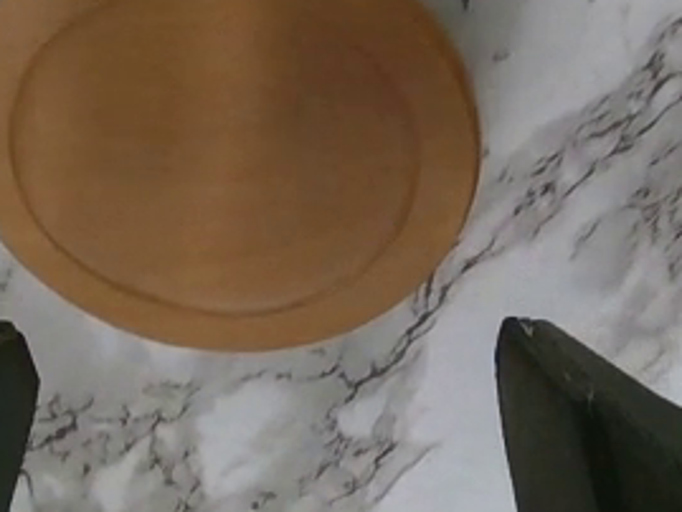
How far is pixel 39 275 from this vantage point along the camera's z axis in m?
0.19

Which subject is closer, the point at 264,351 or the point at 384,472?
the point at 264,351

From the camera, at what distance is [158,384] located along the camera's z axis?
0.709 ft

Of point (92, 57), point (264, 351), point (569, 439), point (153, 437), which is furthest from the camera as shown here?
point (153, 437)

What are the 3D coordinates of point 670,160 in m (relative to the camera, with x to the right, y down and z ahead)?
(0.058, -0.017, 0.176)

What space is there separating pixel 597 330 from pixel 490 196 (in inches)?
1.63

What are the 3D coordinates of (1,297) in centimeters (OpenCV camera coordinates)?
(-6.9, 0.8, 20.0)

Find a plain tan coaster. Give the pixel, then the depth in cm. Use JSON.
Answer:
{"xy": [216, 128], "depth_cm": 16.5}

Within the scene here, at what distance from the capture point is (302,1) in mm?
150

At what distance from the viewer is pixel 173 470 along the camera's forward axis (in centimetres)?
23.5

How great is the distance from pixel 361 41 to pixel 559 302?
0.239 ft

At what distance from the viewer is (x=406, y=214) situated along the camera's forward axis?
176mm

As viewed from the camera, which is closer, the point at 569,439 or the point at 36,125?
the point at 569,439

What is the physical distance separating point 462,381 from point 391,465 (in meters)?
0.03

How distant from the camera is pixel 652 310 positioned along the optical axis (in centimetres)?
19.9

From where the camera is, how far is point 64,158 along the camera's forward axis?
0.17 meters

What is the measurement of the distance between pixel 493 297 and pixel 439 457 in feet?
0.17

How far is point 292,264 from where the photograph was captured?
0.606ft
